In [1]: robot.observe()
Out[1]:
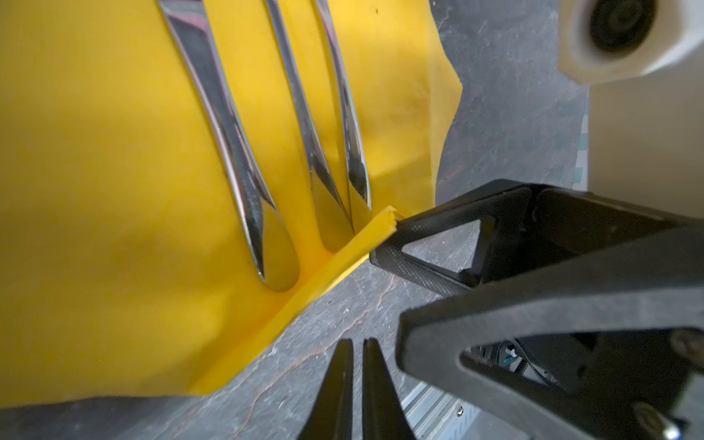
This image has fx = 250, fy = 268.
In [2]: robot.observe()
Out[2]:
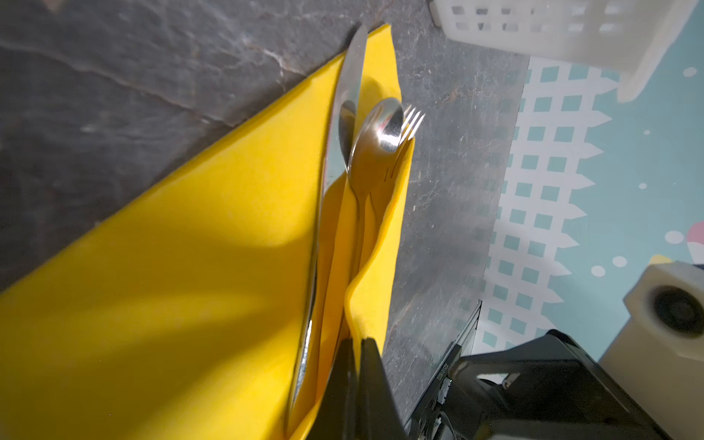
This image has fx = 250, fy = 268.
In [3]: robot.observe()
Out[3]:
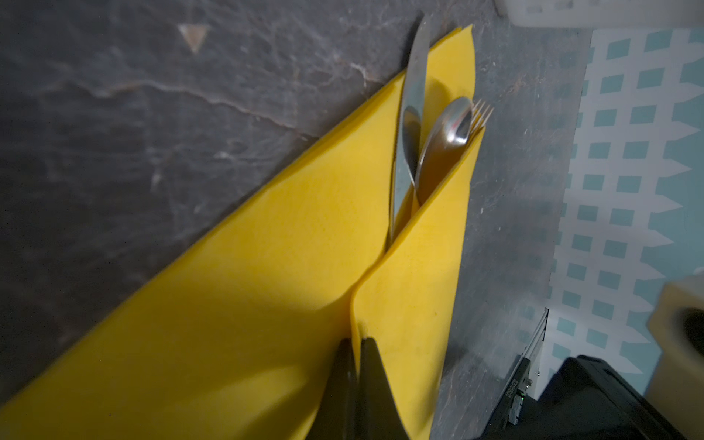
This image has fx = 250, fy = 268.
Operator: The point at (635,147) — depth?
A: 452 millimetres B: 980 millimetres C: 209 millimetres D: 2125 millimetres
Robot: A: 452 millimetres
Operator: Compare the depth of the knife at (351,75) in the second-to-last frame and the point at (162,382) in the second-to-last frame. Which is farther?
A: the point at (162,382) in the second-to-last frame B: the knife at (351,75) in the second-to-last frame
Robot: B: the knife at (351,75) in the second-to-last frame
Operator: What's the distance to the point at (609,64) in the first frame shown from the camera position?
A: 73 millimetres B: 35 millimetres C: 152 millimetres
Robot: A: 73 millimetres
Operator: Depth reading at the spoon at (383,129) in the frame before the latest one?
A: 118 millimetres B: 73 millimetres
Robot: A: 118 millimetres
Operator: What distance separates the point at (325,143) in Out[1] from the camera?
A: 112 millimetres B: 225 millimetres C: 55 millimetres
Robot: A: 112 millimetres
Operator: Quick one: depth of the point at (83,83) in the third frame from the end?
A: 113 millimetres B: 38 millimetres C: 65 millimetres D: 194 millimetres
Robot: C: 65 millimetres
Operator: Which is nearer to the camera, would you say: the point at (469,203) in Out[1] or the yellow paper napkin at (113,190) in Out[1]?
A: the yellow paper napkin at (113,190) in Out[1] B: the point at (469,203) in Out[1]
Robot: A: the yellow paper napkin at (113,190) in Out[1]
